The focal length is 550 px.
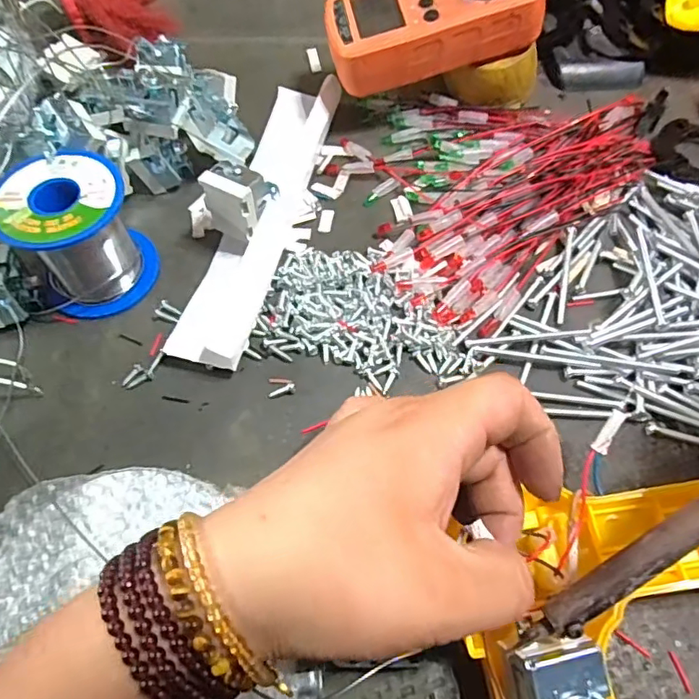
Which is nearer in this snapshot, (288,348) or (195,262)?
(288,348)

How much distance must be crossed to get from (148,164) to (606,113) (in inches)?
11.44

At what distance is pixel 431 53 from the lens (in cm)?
33.3

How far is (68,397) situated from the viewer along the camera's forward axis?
29.2cm

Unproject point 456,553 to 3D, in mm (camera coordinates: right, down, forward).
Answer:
(29, 56, 152)

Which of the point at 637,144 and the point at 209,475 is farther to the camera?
the point at 637,144

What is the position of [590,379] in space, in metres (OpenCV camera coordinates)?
(0.120, 0.015, 0.275)

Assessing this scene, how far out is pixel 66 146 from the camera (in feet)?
0.96

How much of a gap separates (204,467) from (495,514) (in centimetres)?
14.2

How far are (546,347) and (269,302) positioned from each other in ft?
0.49

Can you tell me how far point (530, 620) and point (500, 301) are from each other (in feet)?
0.53

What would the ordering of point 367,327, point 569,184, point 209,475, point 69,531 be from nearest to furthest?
point 69,531
point 209,475
point 367,327
point 569,184

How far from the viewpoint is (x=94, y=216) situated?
0.27 m

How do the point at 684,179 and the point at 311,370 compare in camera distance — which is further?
the point at 684,179

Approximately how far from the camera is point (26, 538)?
236 mm

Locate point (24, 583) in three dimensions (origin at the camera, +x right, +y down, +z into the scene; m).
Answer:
(-0.134, 0.097, 0.227)

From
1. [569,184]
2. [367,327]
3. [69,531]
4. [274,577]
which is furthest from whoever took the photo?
[569,184]

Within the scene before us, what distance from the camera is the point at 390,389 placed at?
282mm

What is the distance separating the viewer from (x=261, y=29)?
0.45 meters

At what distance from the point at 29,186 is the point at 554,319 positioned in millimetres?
282

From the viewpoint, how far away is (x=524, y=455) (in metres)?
0.19

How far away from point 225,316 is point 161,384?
4.9 cm

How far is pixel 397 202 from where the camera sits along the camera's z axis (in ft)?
1.13
